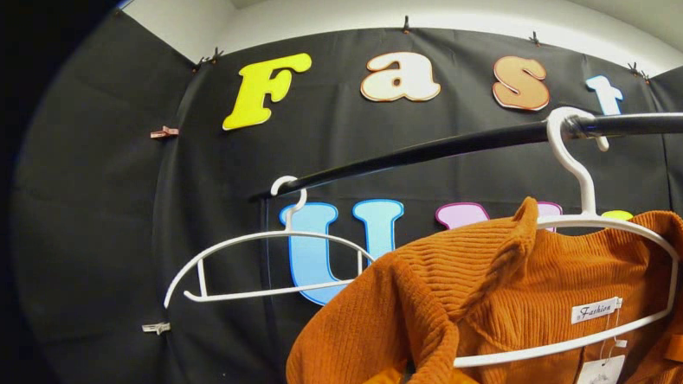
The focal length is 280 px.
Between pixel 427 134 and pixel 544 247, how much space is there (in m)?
0.617

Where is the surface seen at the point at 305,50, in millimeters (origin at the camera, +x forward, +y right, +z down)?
(871, -168, -573)

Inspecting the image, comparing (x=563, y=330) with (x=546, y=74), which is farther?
(x=546, y=74)

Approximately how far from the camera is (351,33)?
85.0cm

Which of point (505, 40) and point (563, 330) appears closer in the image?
point (563, 330)

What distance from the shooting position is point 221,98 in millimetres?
892

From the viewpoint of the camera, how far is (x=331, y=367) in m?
0.128

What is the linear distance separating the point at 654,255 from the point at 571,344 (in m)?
0.127

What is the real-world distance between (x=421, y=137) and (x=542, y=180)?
1.208 ft

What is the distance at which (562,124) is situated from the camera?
14.2 cm

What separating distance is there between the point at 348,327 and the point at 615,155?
99.5 centimetres

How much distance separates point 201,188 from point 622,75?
163.0 cm

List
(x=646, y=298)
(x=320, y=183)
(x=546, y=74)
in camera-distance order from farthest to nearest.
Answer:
(x=546, y=74)
(x=320, y=183)
(x=646, y=298)

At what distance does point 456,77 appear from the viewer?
0.737m

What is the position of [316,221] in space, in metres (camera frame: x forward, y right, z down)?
(0.705, -0.066, 0.084)

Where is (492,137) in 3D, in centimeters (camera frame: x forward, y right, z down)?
(19.3, 11.5, -5.4)

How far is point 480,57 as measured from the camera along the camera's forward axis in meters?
0.731

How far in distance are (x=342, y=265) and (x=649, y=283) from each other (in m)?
0.639

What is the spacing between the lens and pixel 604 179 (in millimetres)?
564

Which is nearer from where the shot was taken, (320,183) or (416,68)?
(320,183)

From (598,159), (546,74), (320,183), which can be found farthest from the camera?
(546,74)

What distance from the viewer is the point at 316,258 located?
68.7cm

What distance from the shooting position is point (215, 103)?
0.891 meters
